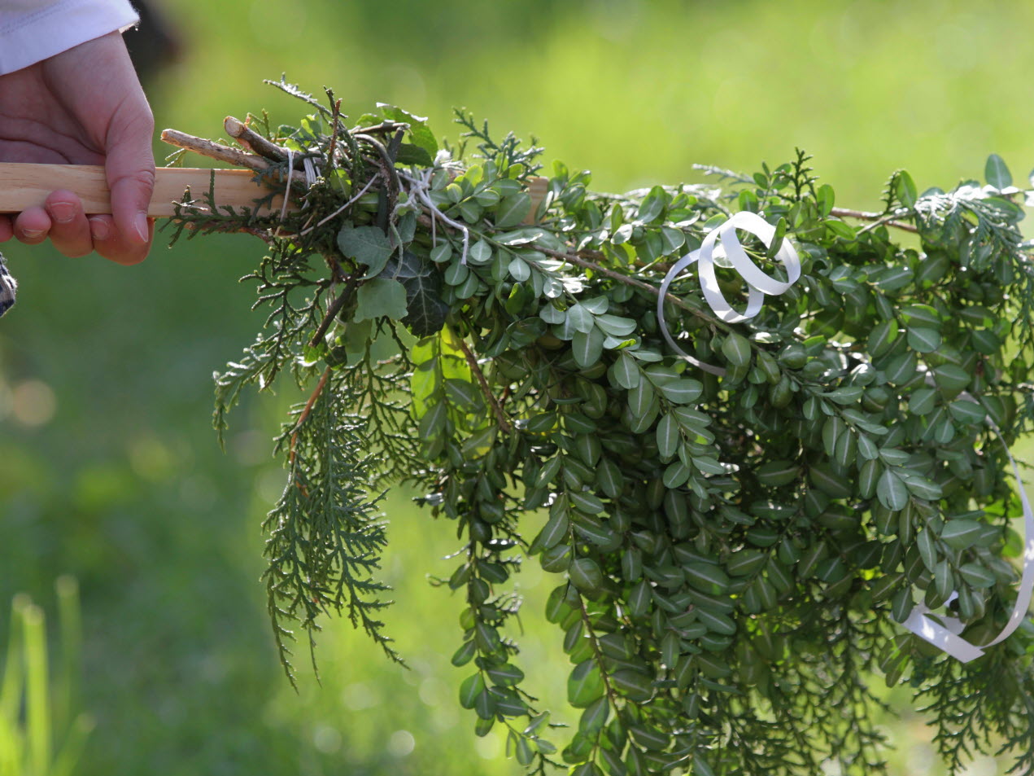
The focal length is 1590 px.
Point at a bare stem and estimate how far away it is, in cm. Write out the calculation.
Position in the image: (215, 150)
Opposite edges: (162, 134), (270, 167)
Apparent span = √((270 − 162)² + (167 − 134)²) = 113 px
Real span ≈ 5.5 cm
Distance from the camera = focal length × real span ÷ apparent span = 1590 × 5.5 ÷ 113 = 77.4 cm
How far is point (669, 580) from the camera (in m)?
0.83
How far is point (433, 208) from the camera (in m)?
0.80
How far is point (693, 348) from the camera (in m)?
0.83
